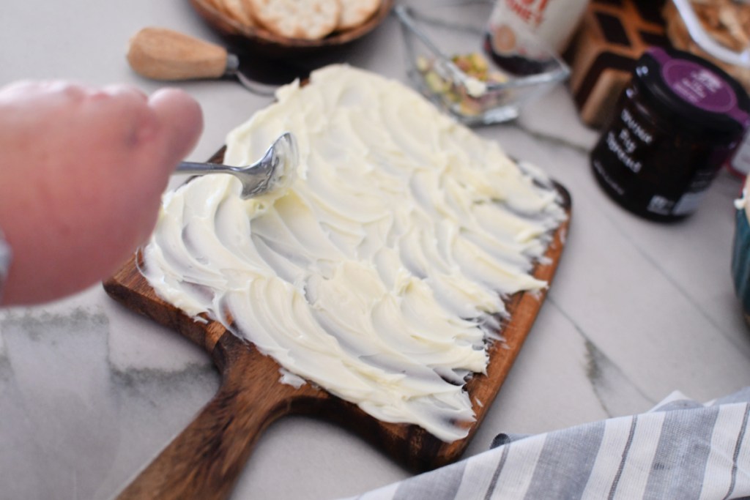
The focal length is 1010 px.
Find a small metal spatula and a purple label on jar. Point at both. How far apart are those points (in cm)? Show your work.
Small metal spatula: pixel (203, 61), depth ~ 63.8 cm
Purple label on jar: pixel (699, 86), depth ~ 61.3 cm
Difference across the image ~ 30.5 cm
Depth difference = 63.8 - 61.3 = 2.5 cm
Distance = sqrt(difference across the image**2 + depth difference**2) = sqrt(30.5**2 + 2.5**2) = 30.6 cm
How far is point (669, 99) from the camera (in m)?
0.598
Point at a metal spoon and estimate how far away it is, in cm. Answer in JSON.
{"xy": [258, 170], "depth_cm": 52.2}
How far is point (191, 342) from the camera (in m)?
0.512
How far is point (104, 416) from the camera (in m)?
0.477
